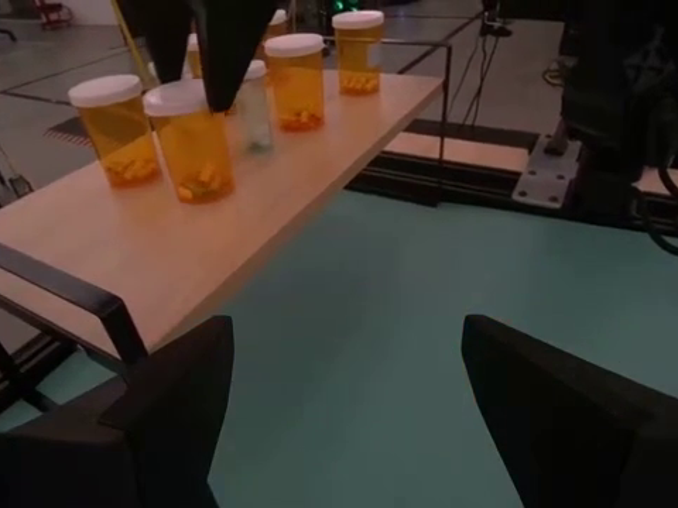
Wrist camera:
- the shelf located at (x=205, y=225) observed depth (inches): 10.4
- nearer item, the spot at pixel (x=435, y=244) vs the spot at pixel (x=188, y=267): spot at pixel (x=188, y=267)
- the spot at pixel (x=16, y=99) depth (from camera) (inches): 153.5
- the spot at pixel (x=442, y=213) z distance from camera (inches): 20.9
- further back: the spot at pixel (x=50, y=360) or the spot at pixel (x=277, y=225): spot at pixel (x=50, y=360)
- the spot at pixel (x=168, y=467) depth (inches): 2.7
